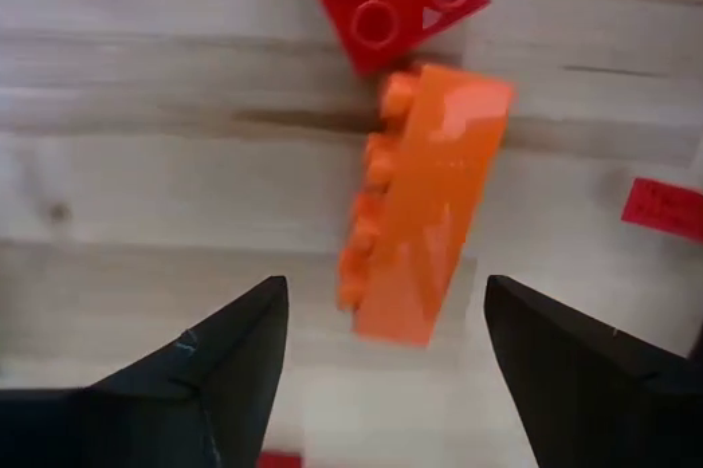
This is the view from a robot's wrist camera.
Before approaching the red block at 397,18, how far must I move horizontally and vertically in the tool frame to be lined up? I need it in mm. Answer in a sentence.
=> To center the red block at 397,18 on the tool axis, the gripper moves 2 millimetres left and 64 millimetres up.
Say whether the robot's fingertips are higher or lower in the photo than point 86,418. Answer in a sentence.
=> In the photo, the robot's fingertips appear higher than point 86,418.
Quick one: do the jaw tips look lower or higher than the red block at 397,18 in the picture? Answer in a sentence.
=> The jaw tips are lower in the picture.
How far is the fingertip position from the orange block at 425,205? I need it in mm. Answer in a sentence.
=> The straight-line distance between the gripper tips and the orange block at 425,205 is 27 millimetres.
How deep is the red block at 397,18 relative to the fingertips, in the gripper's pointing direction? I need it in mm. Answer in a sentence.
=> The forward distance from the fingertips along the approach axis to the red block at 397,18 is 6 millimetres.
